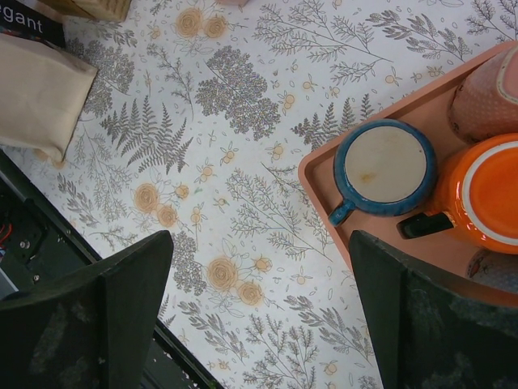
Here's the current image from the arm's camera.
Q: To get the orange pot at [486, 190] out of the picture by the shortest sideways route, do I slide it right or left? Answer in JSON.
A: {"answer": "right"}
Q: Would a sideways shift to the camera's right take the gripper toward or away from the blue mug at [384, 166]? Answer in JSON.
A: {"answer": "toward"}
Q: Suppose the robot wants the blue mug at [384, 166] dead centre in its view. Should it rotate the camera right or left? Answer in JSON.
A: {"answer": "right"}
